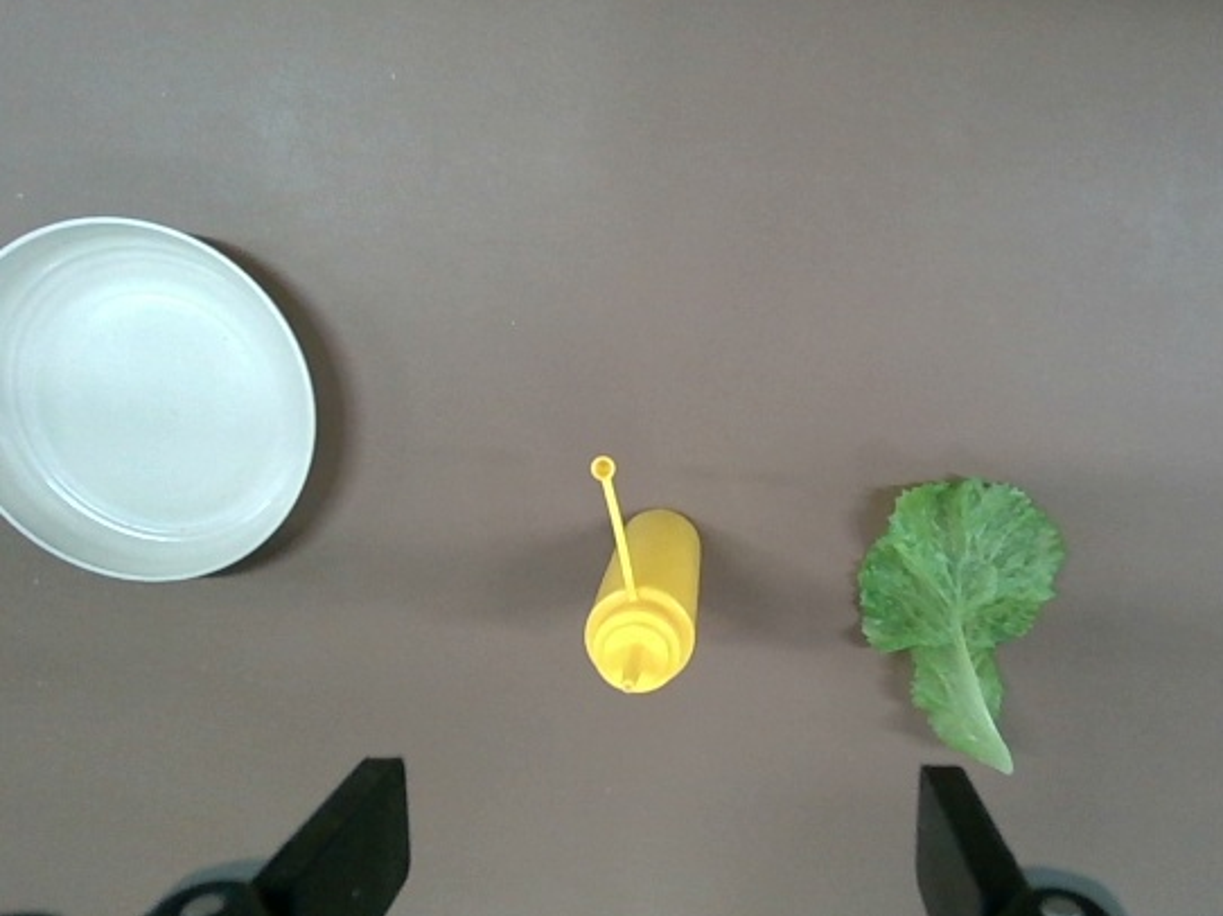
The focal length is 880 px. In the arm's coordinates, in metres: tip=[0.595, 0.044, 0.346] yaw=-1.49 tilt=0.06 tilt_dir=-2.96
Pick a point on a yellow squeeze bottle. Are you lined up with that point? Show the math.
Yellow squeeze bottle: at (644, 614)
Going straight down, the gripper lands at: (700, 467)
Error right in the image ≈ -0.022 m
Error up in the image ≈ -0.038 m
Image right, in the arm's axes = (cos(yaw), sin(yaw)) = (cos(-1.49), sin(-1.49)) = (0.081, -0.997)
Image up, in the arm's axes = (-sin(yaw), cos(yaw)) = (0.997, 0.081)
Move = error right · image right + error up · image up = -0.022 · (0.081, -0.997) + (-0.038) · (0.997, 0.081) = (-0.040, 0.019) m
New position = tip + move = (0.595, 0.044) + (-0.040, 0.019) = (0.555, 0.063) m
Distance to move = √((-0.040)² + 0.019²) = 0.044 m
Lined up (within 0.02 m)? 0.044 ≥ 0.02, so no
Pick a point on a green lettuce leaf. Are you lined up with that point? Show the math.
Green lettuce leaf: at (955, 580)
Going straight down, the gripper lands at: (700, 467)
Error right in the image ≈ 0.145 m
Error up in the image ≈ -0.065 m
Image right, in the arm's axes = (cos(yaw), sin(yaw)) = (cos(-1.49), sin(-1.49)) = (0.081, -0.997)
Image up, in the arm's axes = (-sin(yaw), cos(yaw)) = (0.997, 0.081)
Move = error right · image right + error up · image up = 0.145 · (0.081, -0.997) + (-0.065) · (0.997, 0.081) = (-0.053, -0.150) m
New position = tip + move = (0.595, 0.044) + (-0.053, -0.150) = (0.542, -0.106) m
Distance to move = √((-0.053)² + (-0.150)²) = 0.159 m
Lined up (within 0.02 m)? 0.159 ≥ 0.02, so no
